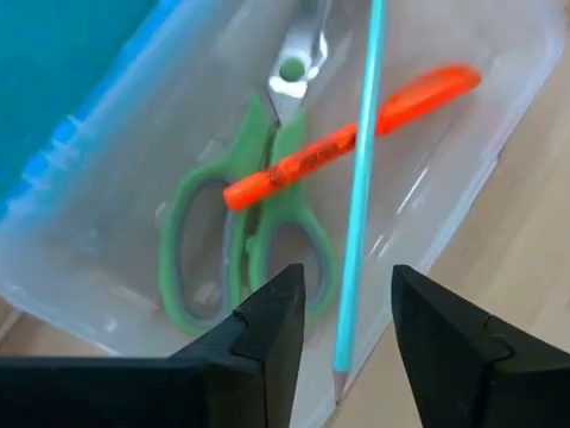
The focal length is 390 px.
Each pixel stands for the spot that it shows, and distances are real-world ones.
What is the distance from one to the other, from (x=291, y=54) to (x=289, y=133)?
38mm

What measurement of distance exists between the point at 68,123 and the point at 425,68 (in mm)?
159

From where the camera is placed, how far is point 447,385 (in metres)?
0.069

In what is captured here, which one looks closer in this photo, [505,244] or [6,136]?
[6,136]

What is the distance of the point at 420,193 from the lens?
0.630ft

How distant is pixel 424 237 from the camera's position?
193 mm

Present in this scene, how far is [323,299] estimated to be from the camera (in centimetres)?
18.2

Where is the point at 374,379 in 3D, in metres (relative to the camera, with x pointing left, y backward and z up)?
(-0.046, -0.191, -0.085)

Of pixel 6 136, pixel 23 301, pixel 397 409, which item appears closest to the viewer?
pixel 23 301

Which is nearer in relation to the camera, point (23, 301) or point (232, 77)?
point (23, 301)

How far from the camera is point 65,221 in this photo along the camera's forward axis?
16.6 cm

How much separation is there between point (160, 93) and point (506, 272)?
198mm

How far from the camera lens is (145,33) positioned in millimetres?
166

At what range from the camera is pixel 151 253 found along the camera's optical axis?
0.564 ft

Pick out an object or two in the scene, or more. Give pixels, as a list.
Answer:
- clear box (495,82)

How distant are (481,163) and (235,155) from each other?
0.392 feet

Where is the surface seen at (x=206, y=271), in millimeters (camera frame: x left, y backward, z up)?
(35, -176, -26)

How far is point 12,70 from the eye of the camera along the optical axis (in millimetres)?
160
